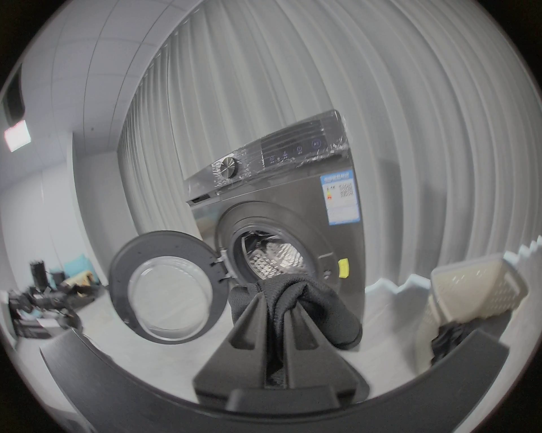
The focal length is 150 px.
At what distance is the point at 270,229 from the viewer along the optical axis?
1.342ft

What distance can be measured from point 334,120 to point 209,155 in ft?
3.076

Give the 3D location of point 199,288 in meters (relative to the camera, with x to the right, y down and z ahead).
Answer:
(-0.249, 0.249, 0.440)

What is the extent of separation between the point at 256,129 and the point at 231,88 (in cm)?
37.1

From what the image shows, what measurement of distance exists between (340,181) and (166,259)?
56.3 centimetres

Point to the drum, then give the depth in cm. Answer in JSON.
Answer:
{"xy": [271, 257], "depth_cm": 77.8}

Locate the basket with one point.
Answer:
[475,287]

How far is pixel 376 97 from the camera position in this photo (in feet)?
1.443

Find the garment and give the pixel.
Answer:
[307, 304]

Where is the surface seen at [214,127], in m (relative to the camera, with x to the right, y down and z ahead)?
(-0.407, -0.630, 0.905)

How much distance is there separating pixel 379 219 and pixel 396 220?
9.3cm

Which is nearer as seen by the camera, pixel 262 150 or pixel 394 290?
pixel 262 150

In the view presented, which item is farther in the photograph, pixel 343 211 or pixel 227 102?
pixel 227 102

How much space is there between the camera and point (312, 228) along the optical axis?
34.7 cm

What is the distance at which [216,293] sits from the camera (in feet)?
1.708

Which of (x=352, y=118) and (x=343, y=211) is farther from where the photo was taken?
(x=352, y=118)

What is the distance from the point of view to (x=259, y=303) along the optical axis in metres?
0.075

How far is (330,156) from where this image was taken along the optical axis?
27.3cm

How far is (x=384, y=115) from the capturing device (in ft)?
1.489

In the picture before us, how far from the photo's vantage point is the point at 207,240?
1.906 feet
